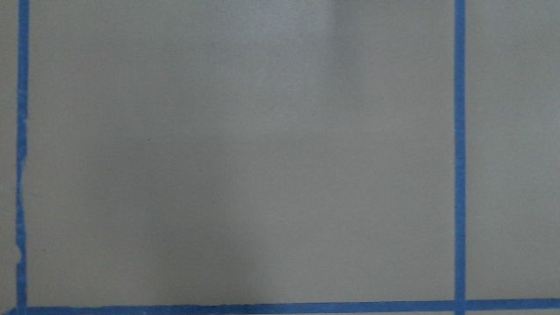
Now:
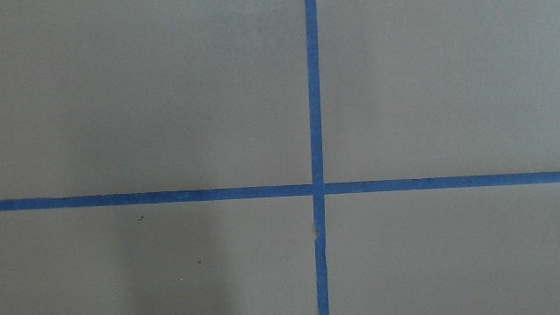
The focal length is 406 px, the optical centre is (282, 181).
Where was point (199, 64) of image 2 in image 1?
[327, 182]
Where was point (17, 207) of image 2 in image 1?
[143, 309]
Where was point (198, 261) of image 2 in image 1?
out of view
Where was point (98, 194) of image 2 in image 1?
[223, 301]
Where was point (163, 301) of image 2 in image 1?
out of view
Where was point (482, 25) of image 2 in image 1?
out of view
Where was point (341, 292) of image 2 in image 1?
out of view
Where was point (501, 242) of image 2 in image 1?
out of view
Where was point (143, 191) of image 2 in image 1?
[266, 300]
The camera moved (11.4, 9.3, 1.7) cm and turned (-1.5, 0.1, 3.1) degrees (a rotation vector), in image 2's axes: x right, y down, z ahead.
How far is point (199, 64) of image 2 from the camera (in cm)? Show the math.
Match in image 1: (327, 182)
Lens distortion: small
With the camera's turn undone = (327, 182) rotated by (1.5, -0.1, -3.1) degrees = (326, 169)
Disparity in x = 326 − 199 = 127 px
Pixels from centre = 326 − 282 = 44 px
Depth = (focal length × move right − pixels from centre × move ahead) ÷ disparity = (406 × 11.4 − 44 × 1.7) ÷ 127 = (4628.4 − 74.8) ÷ 127 = 4553.6 ÷ 127 = 35.9 cm
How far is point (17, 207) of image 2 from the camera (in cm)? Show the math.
Match in image 1: (143, 309)
Lens distortion: small
With the camera's turn undone = (143, 309) rotated by (1.5, -0.1, -3.1) degrees = (150, 305)
Disparity in x = 150 − 17 = 133 px
Pixels from centre = 150 − 282 = -132 px
Depth = (focal length × move right − pixels from centre × move ahead) ÷ disparity = (406 × 11.4 − (-132) × 1.7) ÷ 133 = (4628.4 − (-224.4)) ÷ 133 = 4852.8 ÷ 133 = 36.5 cm
